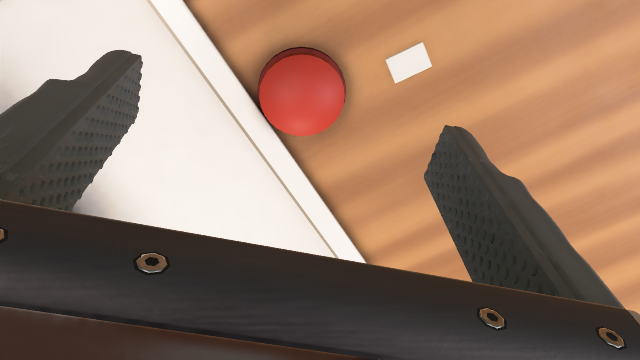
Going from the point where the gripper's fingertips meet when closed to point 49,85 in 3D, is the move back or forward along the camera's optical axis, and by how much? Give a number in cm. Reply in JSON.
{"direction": "back", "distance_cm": 5.4}

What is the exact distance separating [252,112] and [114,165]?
0.086 metres

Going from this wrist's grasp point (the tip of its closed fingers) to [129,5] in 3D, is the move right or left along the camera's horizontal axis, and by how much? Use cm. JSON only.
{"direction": "left", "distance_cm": 8.2}

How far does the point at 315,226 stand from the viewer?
302 mm

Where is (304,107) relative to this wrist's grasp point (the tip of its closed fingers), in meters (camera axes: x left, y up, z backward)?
(-0.002, 0.015, -0.066)

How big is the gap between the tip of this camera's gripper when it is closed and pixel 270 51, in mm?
84

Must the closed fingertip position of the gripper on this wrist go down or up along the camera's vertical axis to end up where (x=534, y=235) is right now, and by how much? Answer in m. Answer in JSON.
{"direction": "down", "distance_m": 0.036}

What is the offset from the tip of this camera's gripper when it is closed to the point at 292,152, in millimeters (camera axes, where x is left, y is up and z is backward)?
(6, -6, -98)

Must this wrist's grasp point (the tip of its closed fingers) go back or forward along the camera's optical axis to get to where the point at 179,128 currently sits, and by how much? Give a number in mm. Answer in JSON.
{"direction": "forward", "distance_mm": 87}

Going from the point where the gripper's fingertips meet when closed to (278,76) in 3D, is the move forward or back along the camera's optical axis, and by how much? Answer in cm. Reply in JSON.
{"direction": "forward", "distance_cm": 6.2}

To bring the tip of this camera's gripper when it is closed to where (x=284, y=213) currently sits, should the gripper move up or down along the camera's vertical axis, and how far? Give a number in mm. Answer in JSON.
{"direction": "down", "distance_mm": 42}

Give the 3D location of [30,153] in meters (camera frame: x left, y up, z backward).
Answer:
(0.060, 0.005, -0.102)

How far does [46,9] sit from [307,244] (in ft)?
0.619

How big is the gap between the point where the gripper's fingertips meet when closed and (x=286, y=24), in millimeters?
85

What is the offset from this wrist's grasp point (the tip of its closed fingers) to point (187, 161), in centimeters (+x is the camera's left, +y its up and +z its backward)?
(6.5, -1.1, -9.6)

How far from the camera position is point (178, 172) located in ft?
0.931

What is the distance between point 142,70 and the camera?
0.835ft

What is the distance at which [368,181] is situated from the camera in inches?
11.57

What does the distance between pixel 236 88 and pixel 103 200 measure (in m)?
0.108

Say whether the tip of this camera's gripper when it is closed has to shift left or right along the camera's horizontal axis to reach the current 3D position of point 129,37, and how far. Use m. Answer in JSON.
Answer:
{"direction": "left", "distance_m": 0.085}
